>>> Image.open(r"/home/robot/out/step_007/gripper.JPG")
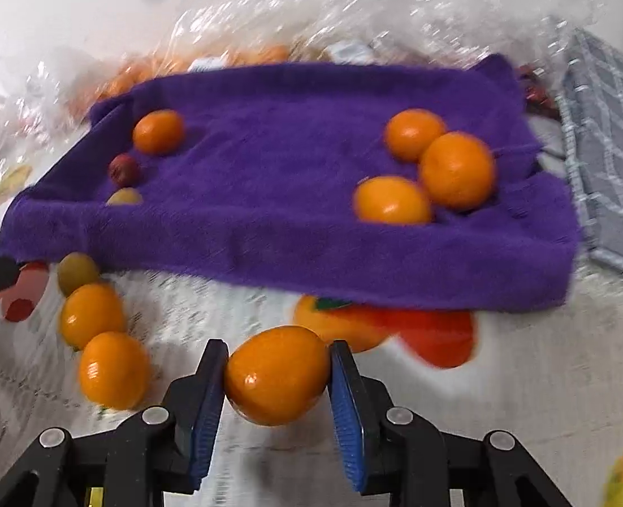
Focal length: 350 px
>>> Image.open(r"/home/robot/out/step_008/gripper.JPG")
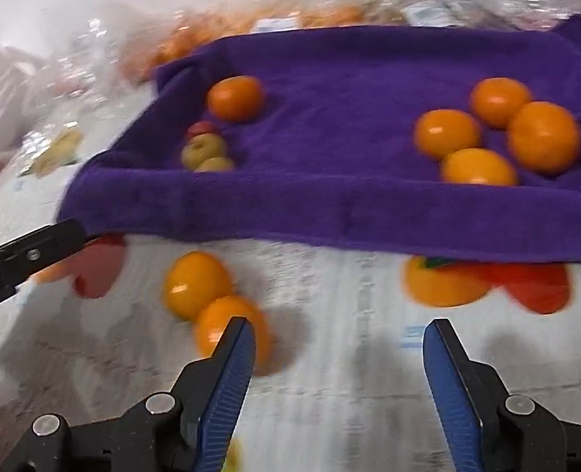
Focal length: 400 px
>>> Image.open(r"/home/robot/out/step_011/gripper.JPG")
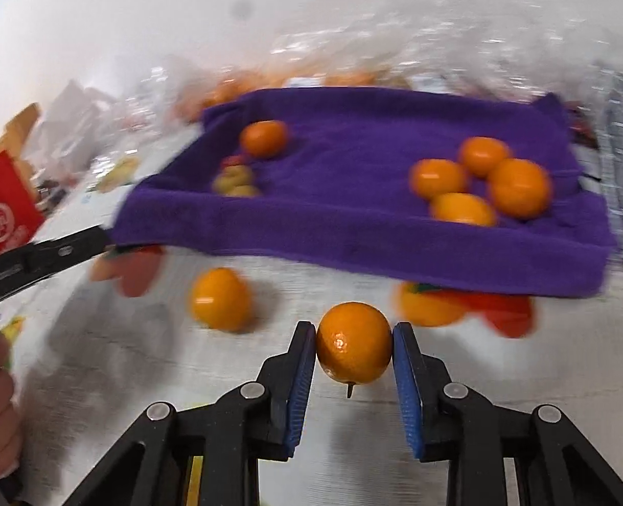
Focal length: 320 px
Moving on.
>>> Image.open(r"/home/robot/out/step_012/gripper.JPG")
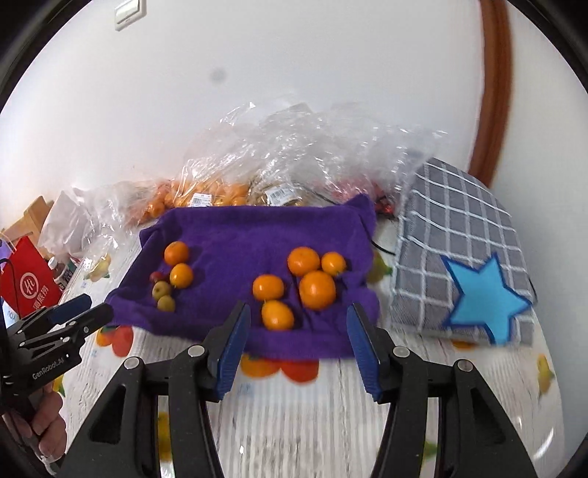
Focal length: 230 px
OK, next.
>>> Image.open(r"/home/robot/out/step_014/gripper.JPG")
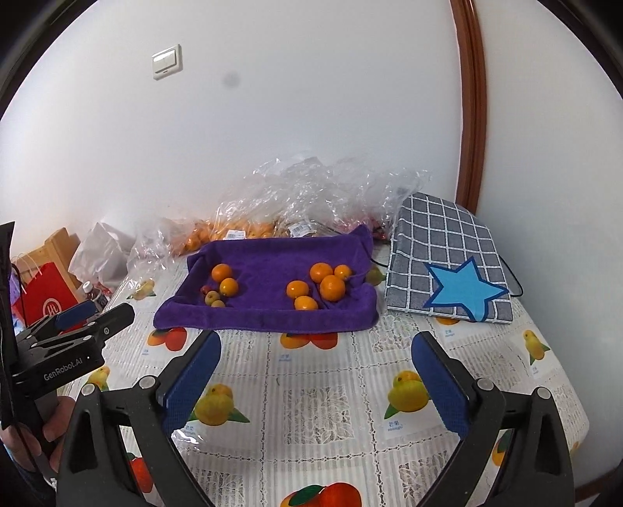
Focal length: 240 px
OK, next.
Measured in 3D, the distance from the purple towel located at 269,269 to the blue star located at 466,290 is 37 centimetres.
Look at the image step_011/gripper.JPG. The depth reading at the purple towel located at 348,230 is 17 centimetres.
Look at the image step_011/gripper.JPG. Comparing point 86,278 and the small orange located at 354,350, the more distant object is point 86,278.
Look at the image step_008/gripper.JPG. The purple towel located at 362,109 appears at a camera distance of 27 centimetres.
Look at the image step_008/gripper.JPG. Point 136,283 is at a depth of 22 centimetres.
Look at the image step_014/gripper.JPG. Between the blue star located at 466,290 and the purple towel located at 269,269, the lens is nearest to the blue star.
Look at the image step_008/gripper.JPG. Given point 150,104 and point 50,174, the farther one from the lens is point 50,174.
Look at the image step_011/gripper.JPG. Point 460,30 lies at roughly 28 centimetres from the camera.
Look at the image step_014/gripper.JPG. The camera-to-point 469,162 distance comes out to 53 centimetres.
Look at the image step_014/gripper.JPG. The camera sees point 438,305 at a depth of 34 centimetres.
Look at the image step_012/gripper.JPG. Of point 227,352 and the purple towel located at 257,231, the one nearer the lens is point 227,352.
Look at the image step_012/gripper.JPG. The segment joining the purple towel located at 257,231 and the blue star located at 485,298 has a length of 35 centimetres.
